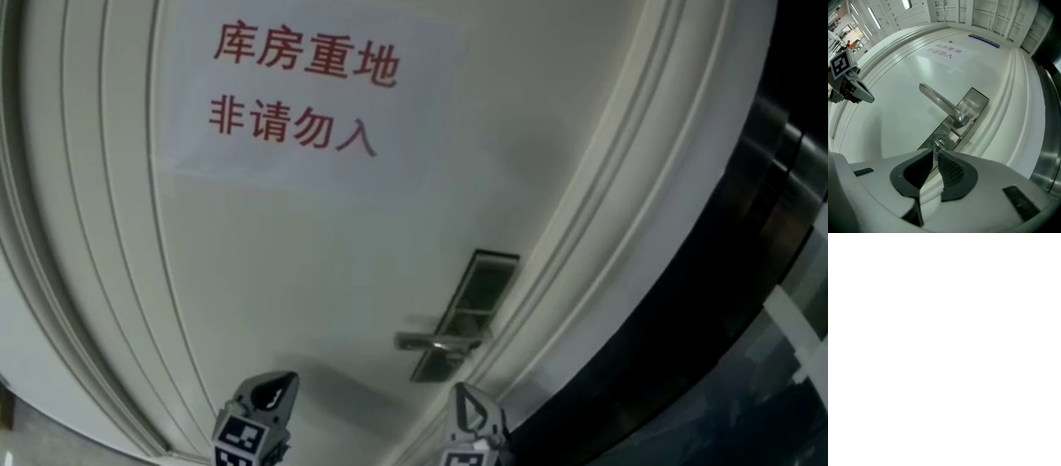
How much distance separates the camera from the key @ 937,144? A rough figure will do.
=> 17 cm
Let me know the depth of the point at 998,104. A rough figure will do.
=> 17 cm
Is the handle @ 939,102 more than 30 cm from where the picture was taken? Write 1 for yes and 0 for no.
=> 0
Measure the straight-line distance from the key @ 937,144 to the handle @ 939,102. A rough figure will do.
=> 11 cm
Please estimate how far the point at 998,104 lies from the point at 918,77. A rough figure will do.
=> 30 cm
